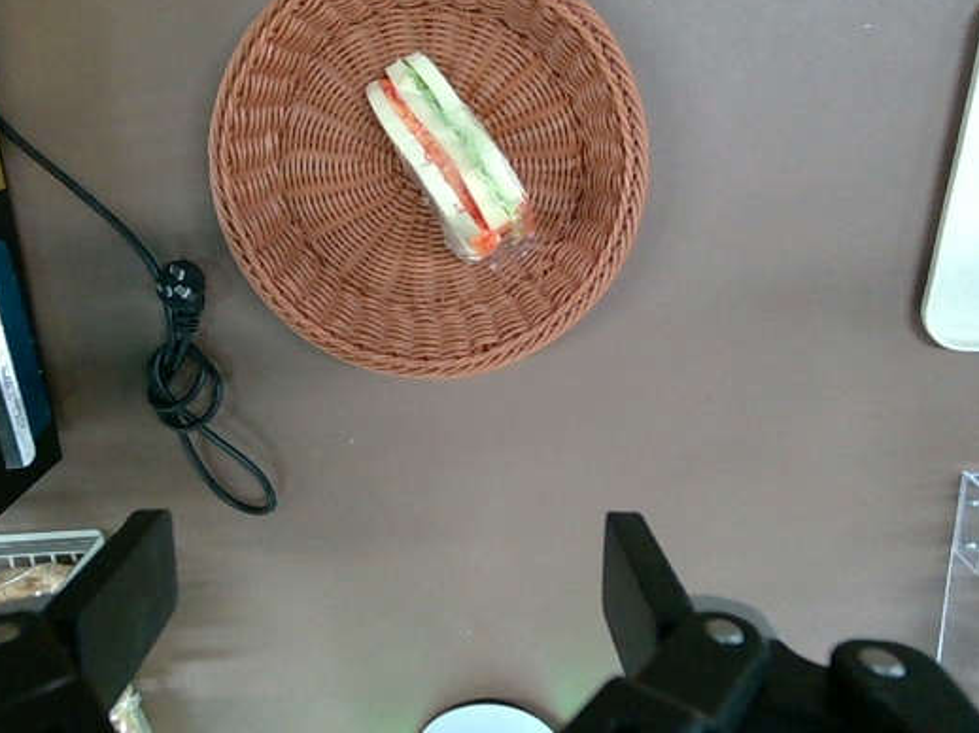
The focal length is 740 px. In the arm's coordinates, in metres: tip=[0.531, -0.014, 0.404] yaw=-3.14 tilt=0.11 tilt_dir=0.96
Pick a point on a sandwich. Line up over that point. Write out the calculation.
Sandwich: pixel (463, 170)
Where the gripper would land: (462, 225)
Gap right in the picture ≈ 0.005 m
Gap up in the picture ≈ 0.051 m
Picture right, in the arm's axes = (cos(yaw), sin(yaw)) = (cos(-3.14), sin(-3.14)) = (-1.000, -0.002)
Picture up, in the arm's axes = (-sin(yaw), cos(yaw)) = (0.002, -1.000)
Move = gap right * picture right + gap up * picture up = 0.005 * (-1.000, -0.002) + 0.051 * (0.002, -1.000) = (-0.005, -0.051) m
New position = tip + move = (0.531, -0.014) + (-0.005, -0.051) = (0.526, -0.065) m
Length of the move = sqrt((-0.005)^2 + (-0.051)^2) = 0.051 m
Lined up before the move (within 0.02 m)? 0.051 >= 0.02, so no
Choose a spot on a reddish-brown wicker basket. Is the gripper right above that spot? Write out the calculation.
Reddish-brown wicker basket: pixel (333, 233)
Where the gripper would land: (462, 225)
Gap right in the picture ≈ -0.096 m
Gap up in the picture ≈ -0.003 m
Picture right, in the arm's axes = (cos(yaw), sin(yaw)) = (cos(-3.14), sin(-3.14)) = (-1.000, -0.002)
Picture up, in the arm's axes = (-sin(yaw), cos(yaw)) = (0.002, -1.000)
Move = gap right * picture right + gap up * picture up = -0.096 * (-1.000, -0.002) + (-0.003) * (0.002, -1.000) = (0.096, 0.003) m
New position = tip + move = (0.531, -0.014) + (0.096, 0.003) = (0.627, -0.011) m
Length of the move = sqrt(0.096^2 + 0.003^2) = 0.096 m
Lined up (within 0.02 m)? 0.096 >= 0.02, so no
